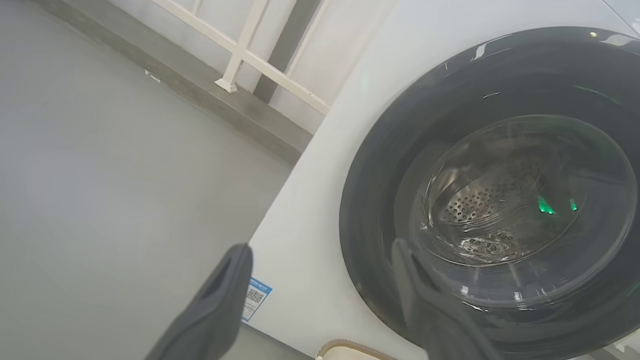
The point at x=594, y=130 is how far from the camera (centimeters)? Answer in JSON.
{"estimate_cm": 38.9}
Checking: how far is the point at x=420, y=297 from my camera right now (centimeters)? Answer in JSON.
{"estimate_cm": 7.5}
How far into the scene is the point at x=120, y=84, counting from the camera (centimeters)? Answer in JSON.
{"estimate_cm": 112.8}
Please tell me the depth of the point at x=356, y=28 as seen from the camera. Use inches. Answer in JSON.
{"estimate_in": 47.5}
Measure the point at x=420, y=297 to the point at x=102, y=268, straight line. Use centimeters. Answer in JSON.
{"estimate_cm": 66.5}
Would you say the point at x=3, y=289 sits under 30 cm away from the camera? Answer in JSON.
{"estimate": false}
